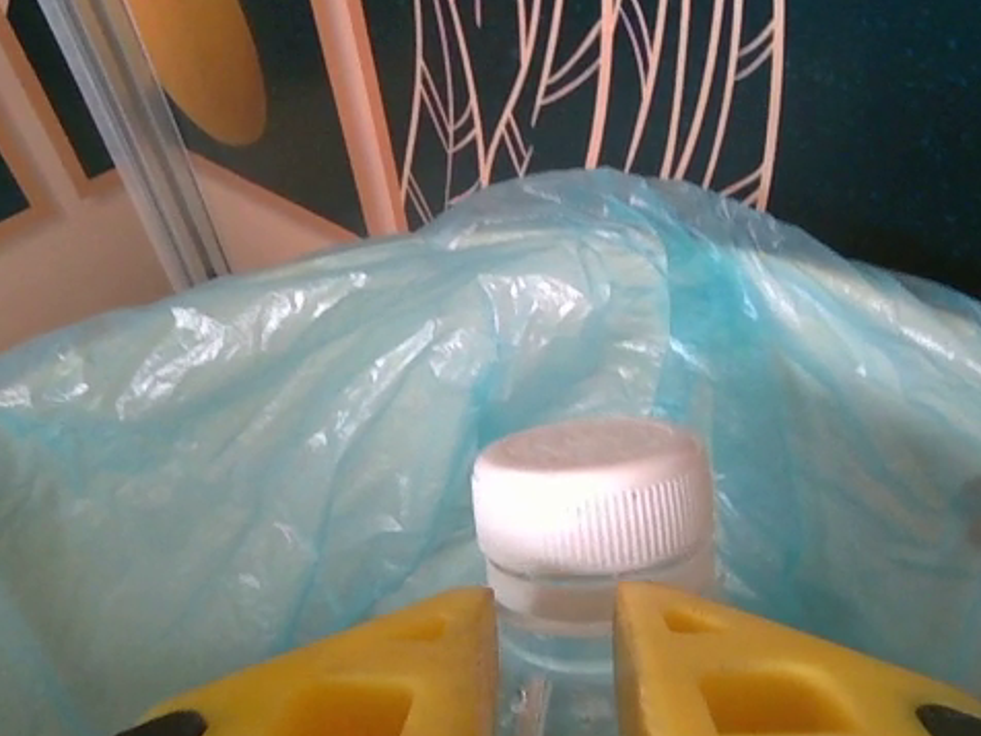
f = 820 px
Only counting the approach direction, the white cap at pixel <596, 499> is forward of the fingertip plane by 0.010 metres.
